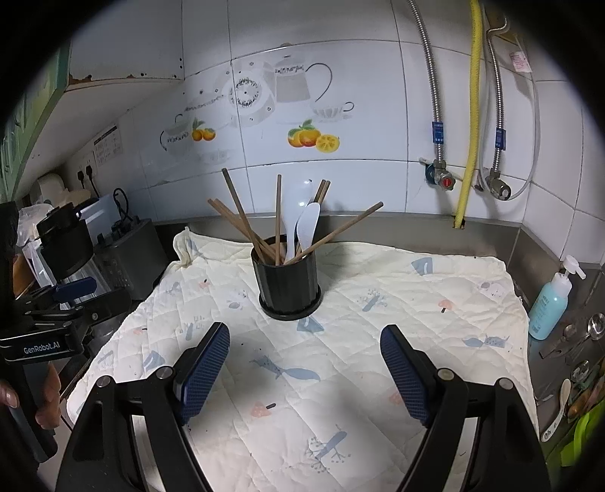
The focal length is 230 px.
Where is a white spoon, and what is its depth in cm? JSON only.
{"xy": [307, 221], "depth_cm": 35.2}
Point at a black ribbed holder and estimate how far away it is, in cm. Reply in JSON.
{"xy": [290, 293], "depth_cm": 35.7}
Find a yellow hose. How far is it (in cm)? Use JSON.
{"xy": [471, 166], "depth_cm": 33.1}
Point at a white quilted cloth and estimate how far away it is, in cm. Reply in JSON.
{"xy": [335, 427], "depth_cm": 22.1}
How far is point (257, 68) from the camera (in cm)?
33.0
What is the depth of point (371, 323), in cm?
35.5
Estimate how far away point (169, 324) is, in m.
0.388
